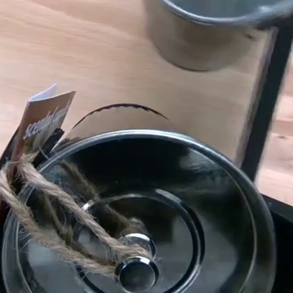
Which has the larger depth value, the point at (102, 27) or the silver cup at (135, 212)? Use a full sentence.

Between the point at (102, 27) and the silver cup at (135, 212), the object deeper in the scene is the point at (102, 27).

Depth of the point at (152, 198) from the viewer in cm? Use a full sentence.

The camera sees the point at (152, 198) at a depth of 7.9 cm.

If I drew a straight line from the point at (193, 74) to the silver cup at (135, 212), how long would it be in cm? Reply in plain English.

Straight-line distance, the point at (193, 74) to the silver cup at (135, 212): 13.9 cm.

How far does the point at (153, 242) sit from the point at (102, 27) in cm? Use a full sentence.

The distance from the point at (102, 27) to the point at (153, 242) is 16.8 cm.

